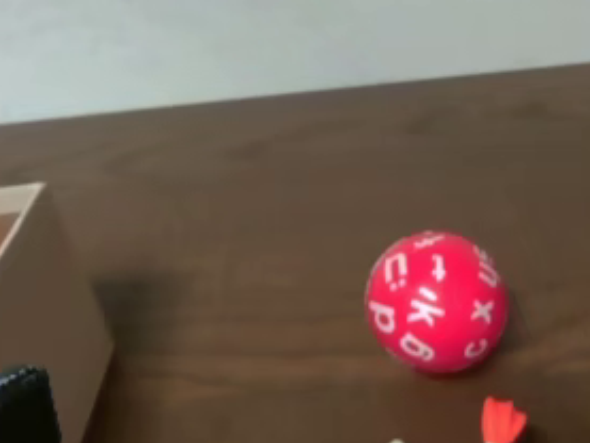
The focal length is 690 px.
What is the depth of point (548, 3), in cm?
57.5
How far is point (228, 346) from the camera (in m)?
0.354
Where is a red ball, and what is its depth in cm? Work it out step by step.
Position in the image: (435, 290)
Opposite edges: (387, 251), (488, 352)
Apparent span = √((488 - 387)² + (352 - 251)²) = 143 px
Real span ≈ 6.0 cm
Depth = focal length · real span / apparent span = 690 · 6.0 / 143 = 29.0 cm
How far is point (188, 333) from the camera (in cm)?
36.6
